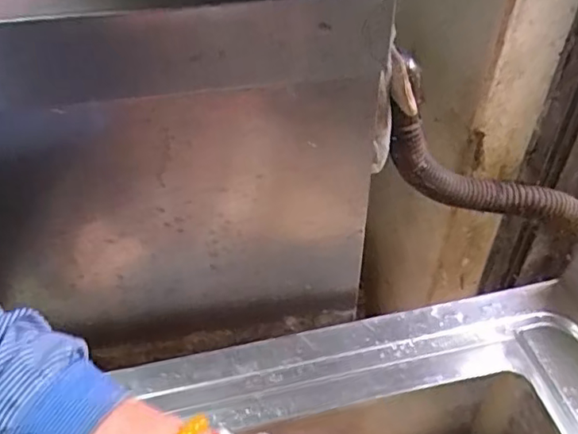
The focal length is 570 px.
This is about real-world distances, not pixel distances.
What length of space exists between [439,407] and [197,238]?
0.29m

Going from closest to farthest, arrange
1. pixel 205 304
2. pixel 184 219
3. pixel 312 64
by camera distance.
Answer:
pixel 312 64 → pixel 184 219 → pixel 205 304

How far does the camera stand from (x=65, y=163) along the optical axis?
15.87 inches

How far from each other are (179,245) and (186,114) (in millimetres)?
138

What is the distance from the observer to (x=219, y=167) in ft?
1.39

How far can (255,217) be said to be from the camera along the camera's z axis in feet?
1.54

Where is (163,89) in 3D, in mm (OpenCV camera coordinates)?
(-81, -82, 361)

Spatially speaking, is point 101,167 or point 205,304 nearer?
point 101,167

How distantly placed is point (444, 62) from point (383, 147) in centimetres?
17.6

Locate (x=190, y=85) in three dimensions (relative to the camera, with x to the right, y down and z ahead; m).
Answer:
(-0.063, -0.085, 0.363)

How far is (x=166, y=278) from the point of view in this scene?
0.51 meters

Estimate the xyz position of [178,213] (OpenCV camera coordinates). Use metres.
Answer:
(-0.088, -0.003, 0.455)

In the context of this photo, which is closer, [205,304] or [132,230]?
[132,230]

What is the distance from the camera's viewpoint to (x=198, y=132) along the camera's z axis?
0.39 metres

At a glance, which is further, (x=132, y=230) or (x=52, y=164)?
(x=132, y=230)

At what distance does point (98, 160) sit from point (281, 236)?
16.8 cm

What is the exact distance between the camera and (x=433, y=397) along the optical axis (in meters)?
0.55

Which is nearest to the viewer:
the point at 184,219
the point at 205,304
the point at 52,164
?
the point at 52,164

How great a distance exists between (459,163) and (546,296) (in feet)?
0.52

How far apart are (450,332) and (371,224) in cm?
33.7

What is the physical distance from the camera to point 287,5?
0.34 m

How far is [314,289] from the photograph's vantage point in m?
0.56

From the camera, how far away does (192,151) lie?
1.343 feet
